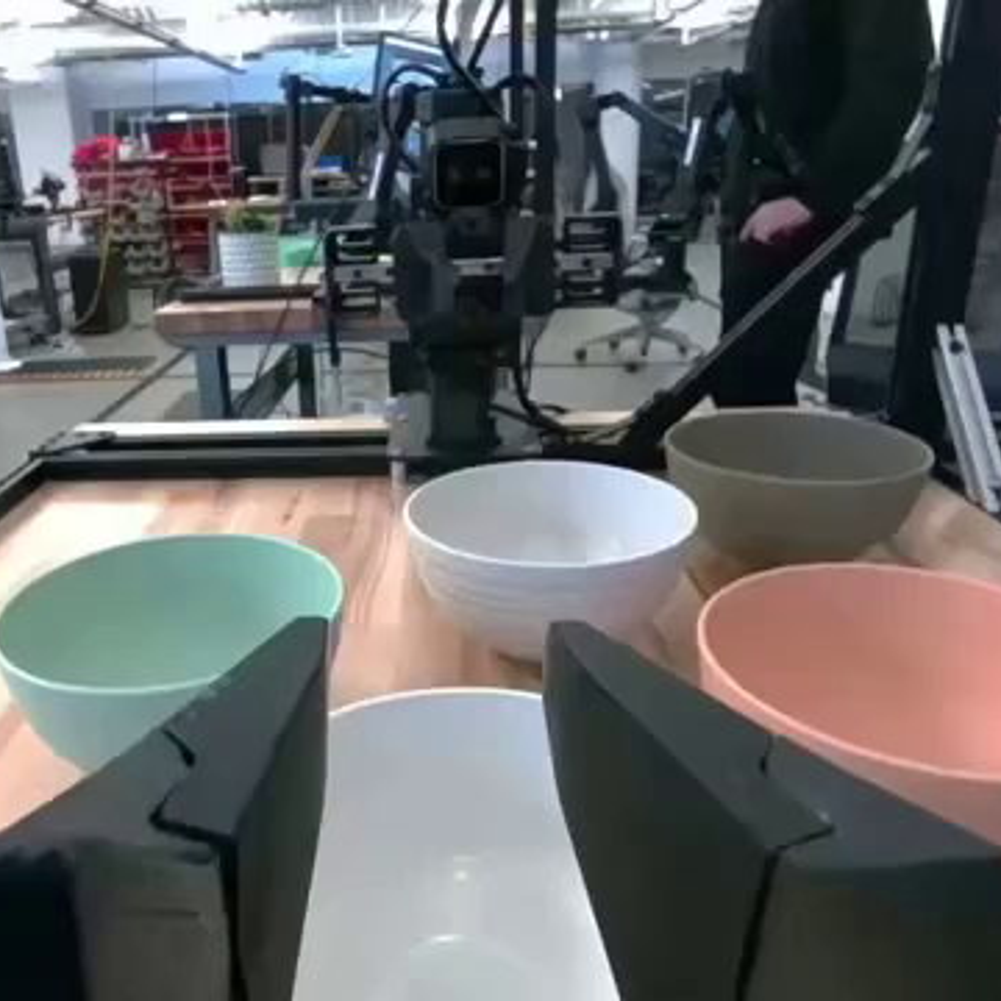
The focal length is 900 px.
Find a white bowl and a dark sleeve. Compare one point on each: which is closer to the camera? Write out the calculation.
White bowl: pixel (546, 540), depth ≈ 53.0 cm
Dark sleeve: pixel (874, 59), depth ≈ 69.9 cm
Depths: 53.0 < 69.9
Closer: white bowl
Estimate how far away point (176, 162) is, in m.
4.96
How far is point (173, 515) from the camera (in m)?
0.69
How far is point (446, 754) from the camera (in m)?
0.31
